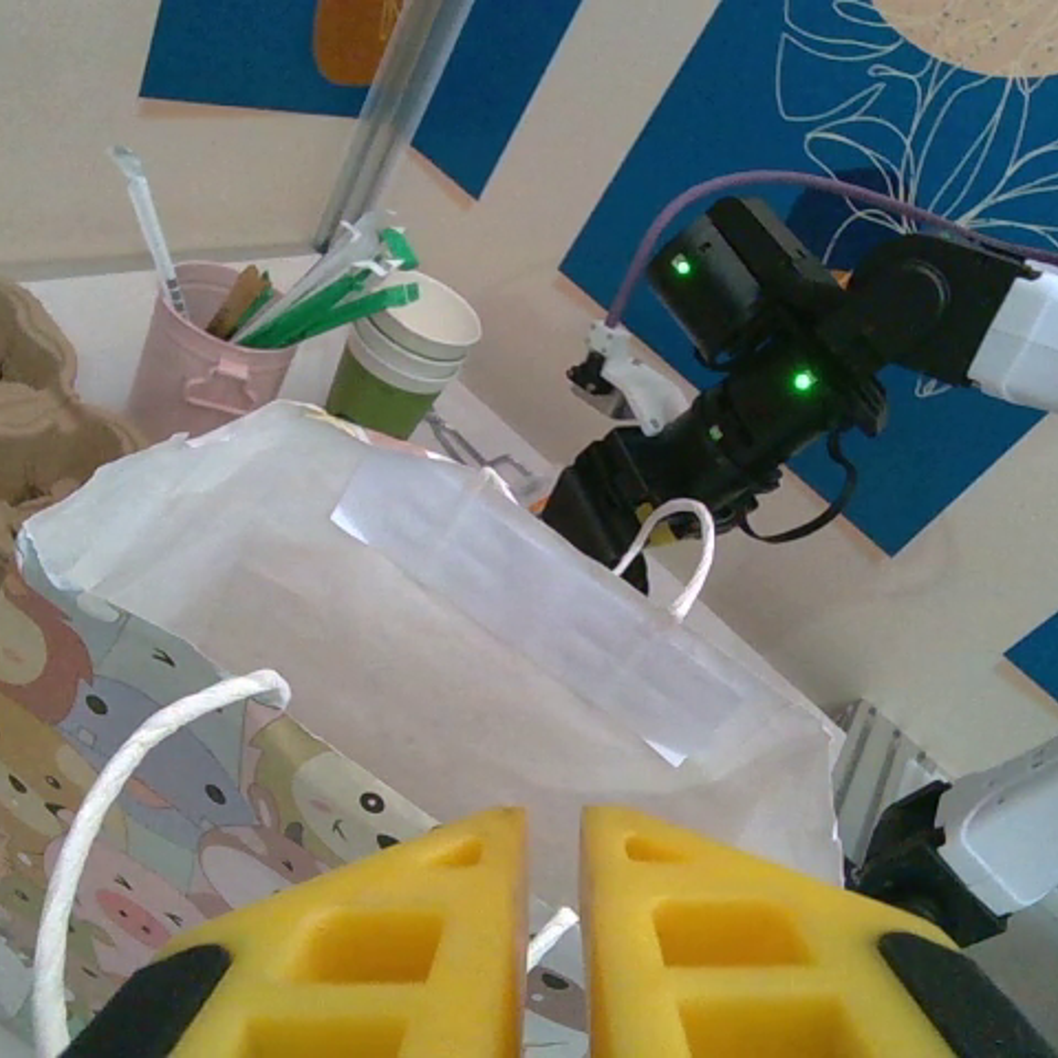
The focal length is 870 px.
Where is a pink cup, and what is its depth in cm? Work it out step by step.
Position in the image: (197, 380)
Edges: (146, 341), (282, 378)
Size in pixels = √((282 - 146)² + (378 - 341)²) = 141 px
Physical size ≈ 8.4 cm
Depth = focal length · physical size / size in pixels = 870 · 8.4 / 141 = 51.8 cm
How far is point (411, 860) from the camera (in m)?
0.077
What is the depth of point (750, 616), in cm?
86.4
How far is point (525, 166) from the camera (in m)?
0.835
